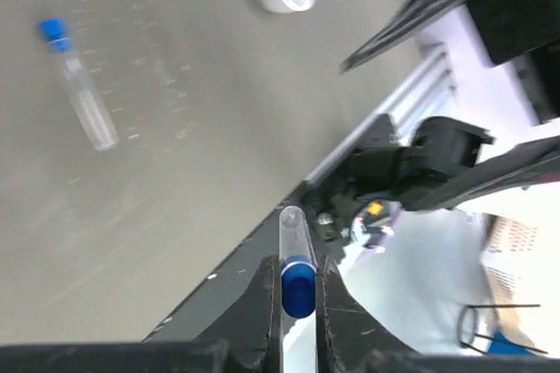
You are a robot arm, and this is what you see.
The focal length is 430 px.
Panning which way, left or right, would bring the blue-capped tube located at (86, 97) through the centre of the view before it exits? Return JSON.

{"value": "left"}

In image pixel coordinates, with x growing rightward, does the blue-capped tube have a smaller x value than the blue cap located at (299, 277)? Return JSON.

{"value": "yes"}

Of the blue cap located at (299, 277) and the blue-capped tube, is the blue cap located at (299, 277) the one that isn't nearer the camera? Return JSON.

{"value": "no"}

